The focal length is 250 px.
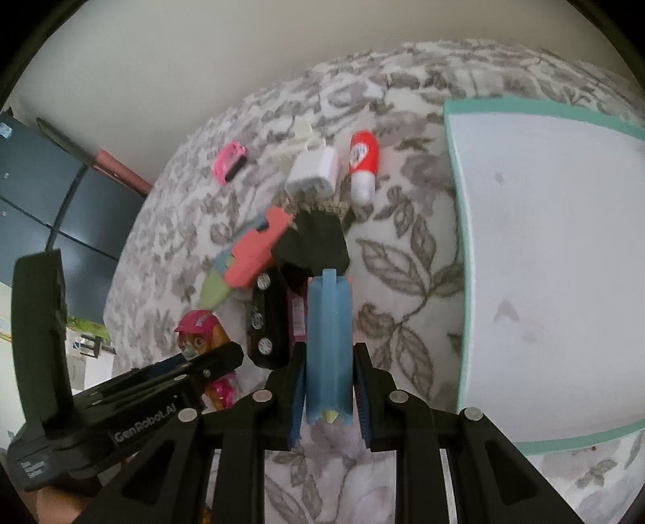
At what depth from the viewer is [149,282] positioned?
0.358m

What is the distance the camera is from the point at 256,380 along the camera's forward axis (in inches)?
7.12

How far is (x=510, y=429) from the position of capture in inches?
3.47

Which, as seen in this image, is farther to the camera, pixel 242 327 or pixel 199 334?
pixel 242 327

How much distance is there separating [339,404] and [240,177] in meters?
0.308

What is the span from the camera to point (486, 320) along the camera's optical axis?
0.117 meters

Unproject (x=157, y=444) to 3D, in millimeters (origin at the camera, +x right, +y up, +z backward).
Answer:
(-49, -46, -48)

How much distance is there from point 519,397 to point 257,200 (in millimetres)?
290

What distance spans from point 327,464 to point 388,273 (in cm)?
13.4

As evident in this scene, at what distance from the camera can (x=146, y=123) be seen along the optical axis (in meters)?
0.641

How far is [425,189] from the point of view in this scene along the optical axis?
16.4 centimetres

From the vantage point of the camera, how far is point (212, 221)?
0.297 m

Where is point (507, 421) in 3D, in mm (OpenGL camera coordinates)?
(96, -73, -91)

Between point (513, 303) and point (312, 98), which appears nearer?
point (513, 303)

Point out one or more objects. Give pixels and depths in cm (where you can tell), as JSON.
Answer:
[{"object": "black toy car", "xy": [265, 318], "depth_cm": 15.4}, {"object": "black charger", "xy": [318, 241]}, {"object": "white adapter", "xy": [312, 173], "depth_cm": 18.7}]

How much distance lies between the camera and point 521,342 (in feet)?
0.334

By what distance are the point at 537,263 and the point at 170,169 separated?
0.840 meters
